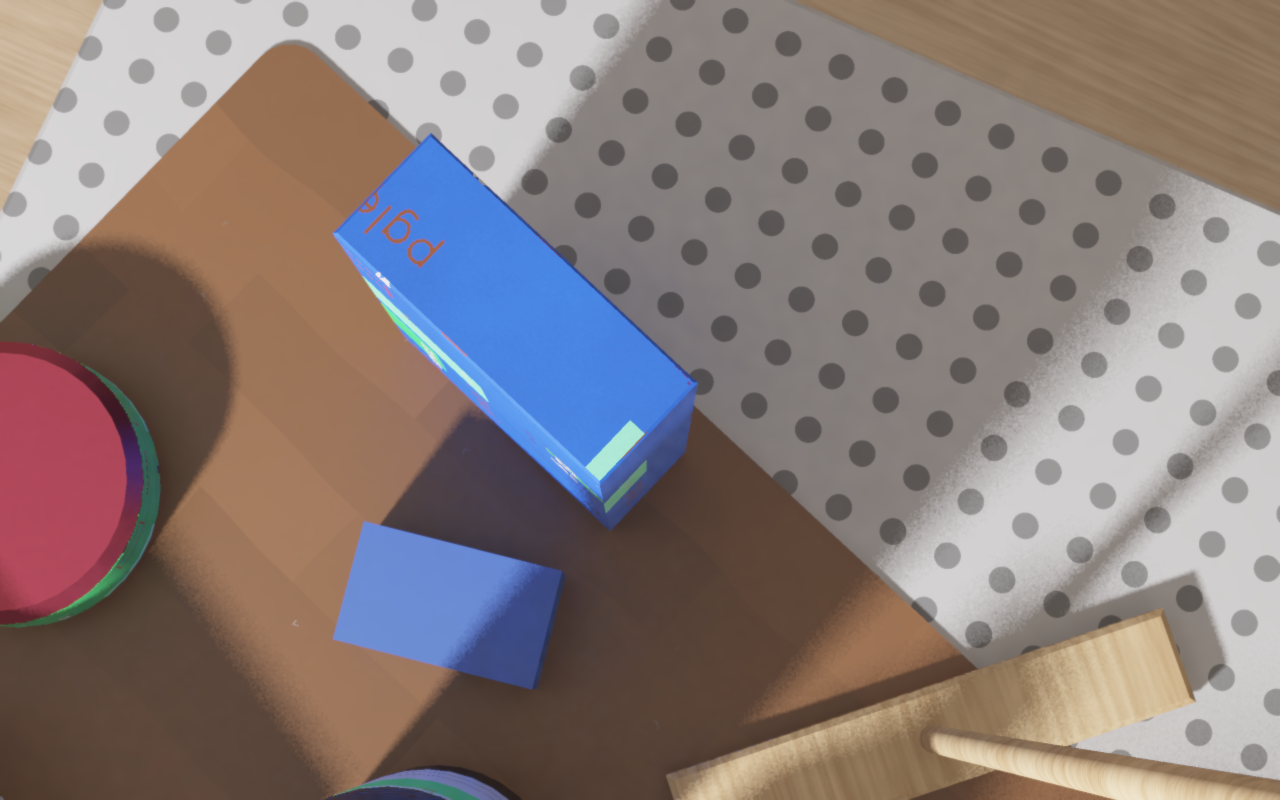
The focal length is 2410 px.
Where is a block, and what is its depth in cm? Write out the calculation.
Position in the image: (450, 605)
Edge pixels: (348, 580), (551, 631)
Apparent size = sqrt((551 - 348)^2 + (631 - 580)^2) = 209 px
True size ≈ 6.2 cm
Distance = focal length * true size / apparent size = 2410 * 6.2 / 209 = 71.5 cm
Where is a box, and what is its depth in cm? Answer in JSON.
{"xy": [521, 331], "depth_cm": 57.6}
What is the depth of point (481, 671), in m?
0.710
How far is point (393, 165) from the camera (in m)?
0.763
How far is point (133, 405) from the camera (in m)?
0.750
